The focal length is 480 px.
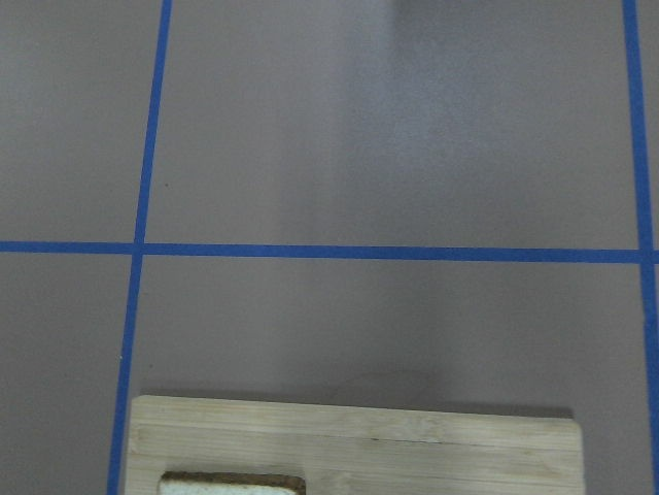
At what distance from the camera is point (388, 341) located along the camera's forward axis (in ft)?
1.217

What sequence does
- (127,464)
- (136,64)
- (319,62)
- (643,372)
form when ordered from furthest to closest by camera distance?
1. (136,64)
2. (319,62)
3. (127,464)
4. (643,372)

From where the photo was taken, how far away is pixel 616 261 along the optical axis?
35.3cm

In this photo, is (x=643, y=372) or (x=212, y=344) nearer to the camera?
(x=643, y=372)

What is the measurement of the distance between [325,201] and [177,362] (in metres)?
0.182

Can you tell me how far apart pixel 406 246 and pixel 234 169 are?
6.46 inches

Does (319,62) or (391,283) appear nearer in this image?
(391,283)

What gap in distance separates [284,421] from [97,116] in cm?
33.0

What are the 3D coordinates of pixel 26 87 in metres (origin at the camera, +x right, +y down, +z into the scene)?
(-0.303, -0.158, 0.471)

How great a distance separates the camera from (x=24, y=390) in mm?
417

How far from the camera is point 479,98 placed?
0.391 meters

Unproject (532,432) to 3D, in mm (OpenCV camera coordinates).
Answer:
(138, 127, 324)

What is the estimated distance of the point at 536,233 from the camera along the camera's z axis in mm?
365

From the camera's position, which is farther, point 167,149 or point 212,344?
point 167,149

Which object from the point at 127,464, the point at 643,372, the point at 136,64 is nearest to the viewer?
the point at 643,372

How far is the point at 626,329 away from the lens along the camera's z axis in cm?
34.4

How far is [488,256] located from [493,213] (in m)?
0.034

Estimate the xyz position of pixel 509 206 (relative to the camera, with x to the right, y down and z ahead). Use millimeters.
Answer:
(139, -31, 372)

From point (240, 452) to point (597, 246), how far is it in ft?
1.015

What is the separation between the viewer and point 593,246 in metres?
0.357

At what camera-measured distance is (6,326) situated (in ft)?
1.413

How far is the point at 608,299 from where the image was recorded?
0.349 meters

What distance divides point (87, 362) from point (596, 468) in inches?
16.09
